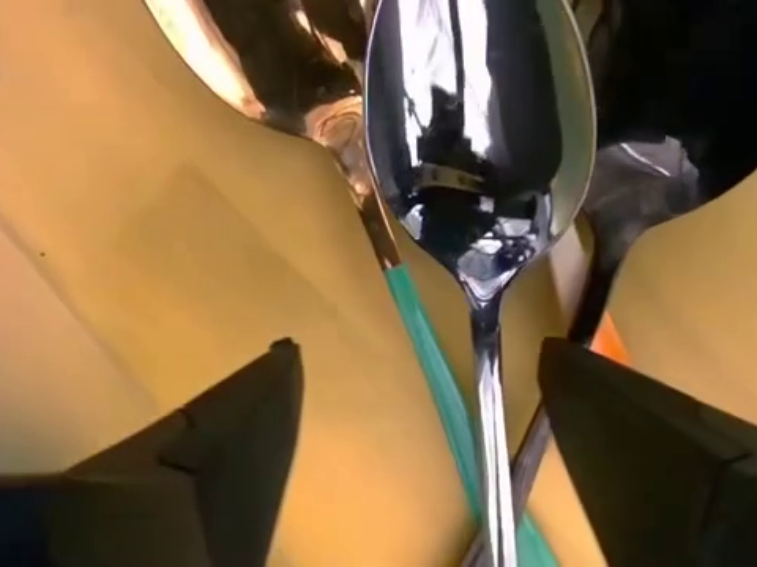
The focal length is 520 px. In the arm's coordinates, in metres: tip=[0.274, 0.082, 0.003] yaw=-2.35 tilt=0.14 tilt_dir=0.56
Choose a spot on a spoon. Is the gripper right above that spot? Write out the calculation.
Spoon: pixel (473, 117)
Going straight down, the gripper lands at: (437, 346)
Error right in the image ~ 0.005 m
Error up in the image ~ 0.052 m
Image right, in the arm's axes = (cos(yaw), sin(yaw)) = (cos(-2.35), sin(-2.35)) = (-0.703, -0.711)
Image up, in the arm's axes = (-sin(yaw), cos(yaw)) = (0.711, -0.703)
Move = error right * image right + error up * image up = 0.005 * (-0.703, -0.711) + 0.052 * (0.711, -0.703) = (0.033, -0.040) m
New position = tip + move = (0.274, 0.082) + (0.033, -0.040) = (0.307, 0.042) m
Distance to move = sqrt(0.033**2 + (-0.040)**2) = 0.052 m
Lined up (within 0.02 m)? 0.052 >= 0.02, so no
